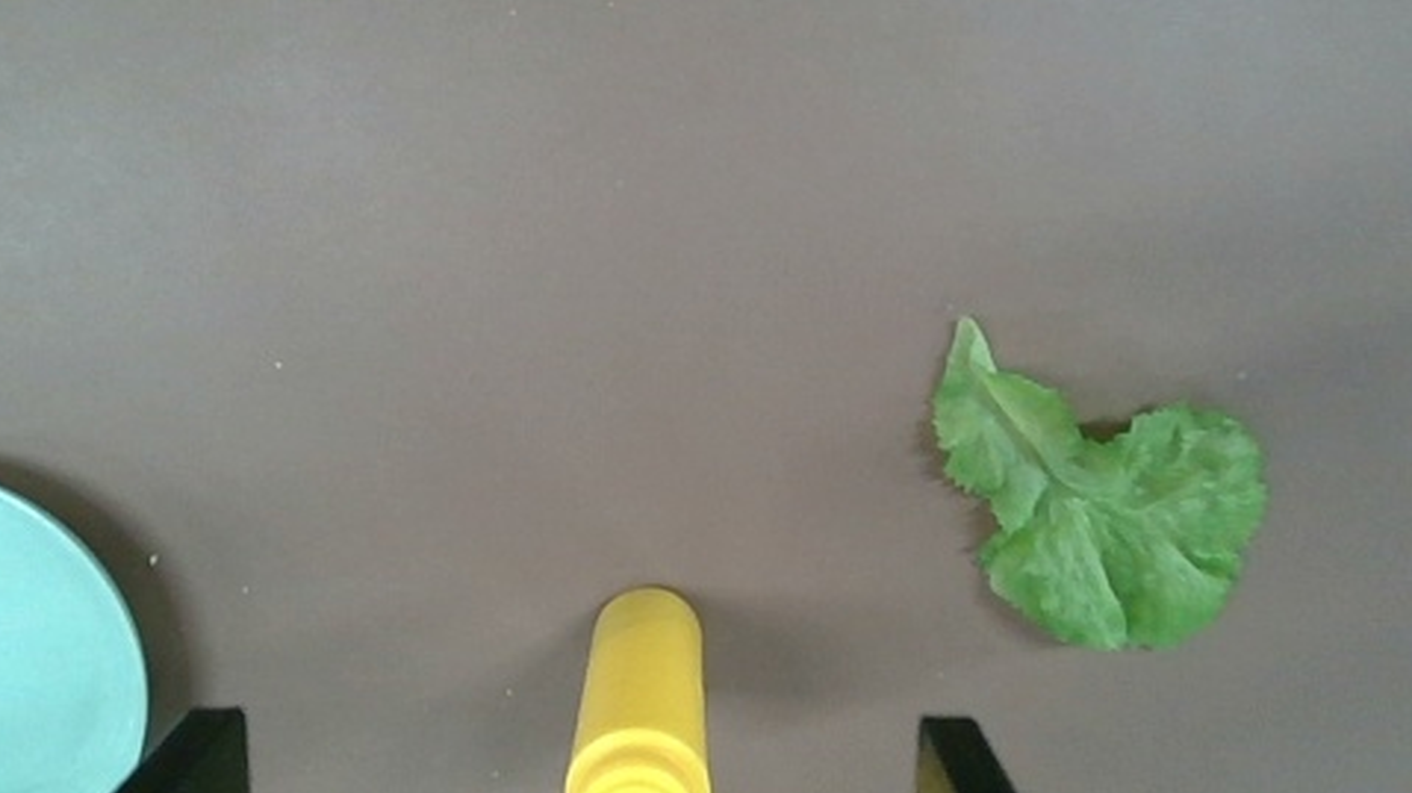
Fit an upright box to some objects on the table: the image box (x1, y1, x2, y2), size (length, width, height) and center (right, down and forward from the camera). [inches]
green lettuce leaf: [934, 318, 1268, 649], [5.9, 4.3, 0.9], [6.4, 1.8, 19.5] in

